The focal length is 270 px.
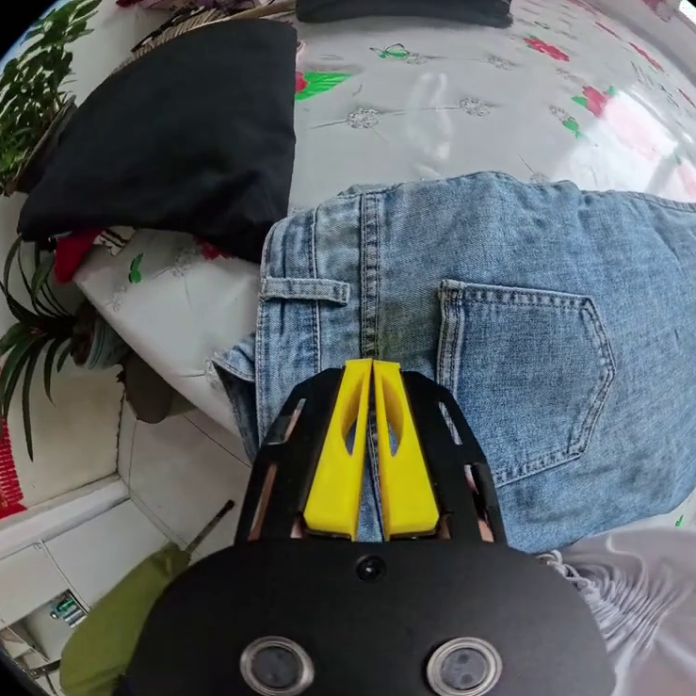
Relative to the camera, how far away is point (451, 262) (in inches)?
5.74

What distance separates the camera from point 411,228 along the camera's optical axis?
0.516ft

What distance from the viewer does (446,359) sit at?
0.15 meters

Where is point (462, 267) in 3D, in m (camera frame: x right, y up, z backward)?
(0.067, 0.049, -0.143)

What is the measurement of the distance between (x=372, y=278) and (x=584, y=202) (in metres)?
0.20

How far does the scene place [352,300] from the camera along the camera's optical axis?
16.7 centimetres

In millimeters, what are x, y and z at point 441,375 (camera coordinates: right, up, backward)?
(56, -16, -153)

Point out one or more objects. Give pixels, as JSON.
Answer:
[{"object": "black cushion", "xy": [167, 129]}, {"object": "floral bed cover", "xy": [449, 101]}, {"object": "blue jeans", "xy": [525, 317]}]

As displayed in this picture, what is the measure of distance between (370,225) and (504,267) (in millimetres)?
89

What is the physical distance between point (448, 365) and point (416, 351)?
2.1cm

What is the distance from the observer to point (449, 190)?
15.1cm

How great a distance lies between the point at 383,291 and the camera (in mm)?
161

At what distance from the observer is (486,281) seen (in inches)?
5.58

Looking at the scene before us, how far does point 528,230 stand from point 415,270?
86 mm

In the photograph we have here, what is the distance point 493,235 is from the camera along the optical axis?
0.461 feet
